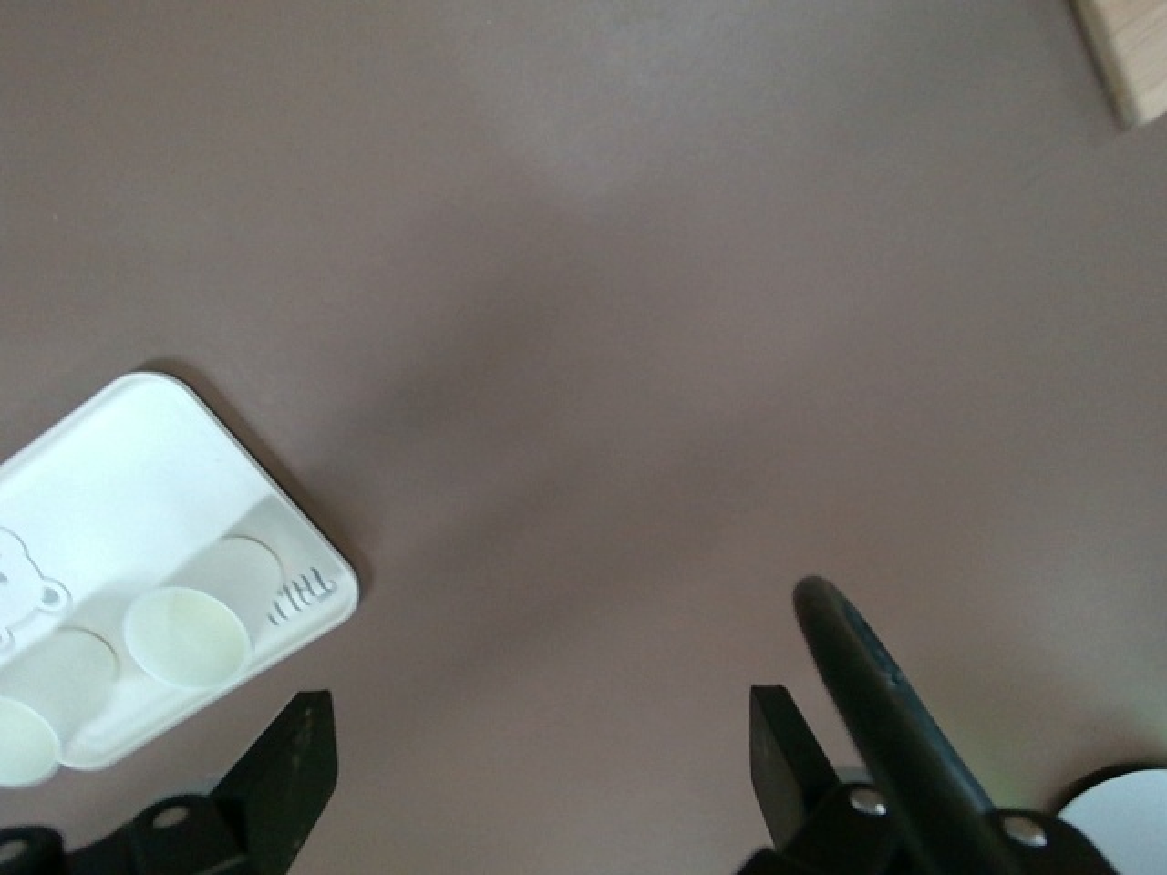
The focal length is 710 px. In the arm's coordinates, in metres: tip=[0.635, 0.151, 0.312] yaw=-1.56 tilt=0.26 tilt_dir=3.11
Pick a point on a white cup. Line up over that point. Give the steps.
White cup: pixel (188, 629)
Going straight down, the gripper lands at: (570, 356)
Gap right in the picture ≈ -0.243 m
Gap up in the picture ≈ -0.156 m
Picture right, in the arm's axes = (cos(yaw), sin(yaw)) = (cos(-1.56), sin(-1.56)) = (0.011, -1.000)
Picture up, in the arm's axes = (-sin(yaw), cos(yaw)) = (1.000, 0.011)
Move = gap right × picture right + gap up × picture up = -0.243 × (0.011, -1.000) + (-0.156) × (1.000, 0.011) = (-0.159, 0.241) m
Goal = tip + move = (0.635, 0.151) + (-0.159, 0.241) = (0.476, 0.392) m
Distance to move = √((-0.159)² + 0.241²) = 0.289 m
Lined up to begin with (within 0.02 m)? 0.289 ≥ 0.02, so no
